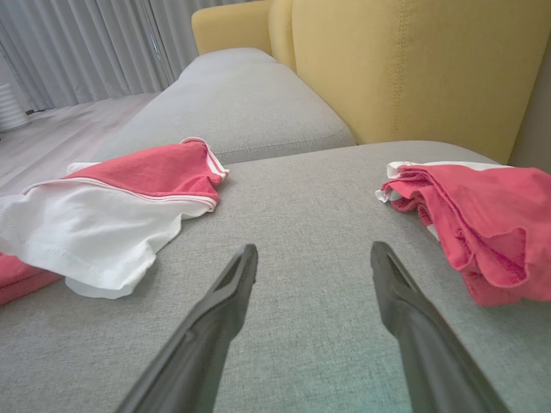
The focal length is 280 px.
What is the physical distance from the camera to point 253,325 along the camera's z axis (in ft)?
0.537

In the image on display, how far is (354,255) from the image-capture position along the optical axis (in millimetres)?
199

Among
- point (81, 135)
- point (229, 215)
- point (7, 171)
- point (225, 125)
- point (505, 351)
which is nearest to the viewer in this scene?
point (505, 351)

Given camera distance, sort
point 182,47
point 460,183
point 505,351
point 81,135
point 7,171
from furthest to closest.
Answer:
point 182,47
point 81,135
point 7,171
point 460,183
point 505,351

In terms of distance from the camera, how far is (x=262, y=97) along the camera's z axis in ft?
2.431

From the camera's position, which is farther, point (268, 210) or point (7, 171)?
point (7, 171)

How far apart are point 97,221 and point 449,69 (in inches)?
21.07

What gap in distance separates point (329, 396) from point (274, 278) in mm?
82

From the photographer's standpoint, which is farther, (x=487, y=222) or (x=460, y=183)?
(x=460, y=183)

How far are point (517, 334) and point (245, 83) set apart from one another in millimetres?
935

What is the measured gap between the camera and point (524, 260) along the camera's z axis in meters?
0.121

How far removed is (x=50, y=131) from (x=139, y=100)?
0.857 metres

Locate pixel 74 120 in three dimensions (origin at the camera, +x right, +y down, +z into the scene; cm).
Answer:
(-172.0, -73.2, 267.1)

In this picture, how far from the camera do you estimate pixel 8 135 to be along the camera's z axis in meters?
2.566

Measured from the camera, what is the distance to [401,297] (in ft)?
0.246

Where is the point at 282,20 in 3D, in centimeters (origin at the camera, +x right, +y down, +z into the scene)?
(4.0, -93.0, 148.2)

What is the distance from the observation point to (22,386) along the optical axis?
0.154 m

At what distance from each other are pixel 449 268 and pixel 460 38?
0.437 metres

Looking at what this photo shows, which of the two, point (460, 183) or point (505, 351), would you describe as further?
point (460, 183)

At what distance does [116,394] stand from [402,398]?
142 mm

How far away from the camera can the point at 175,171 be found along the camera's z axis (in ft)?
1.077

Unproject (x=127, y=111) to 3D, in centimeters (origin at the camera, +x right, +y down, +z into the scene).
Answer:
(-126.2, -81.0, 264.7)

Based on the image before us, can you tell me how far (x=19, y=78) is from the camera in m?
3.221
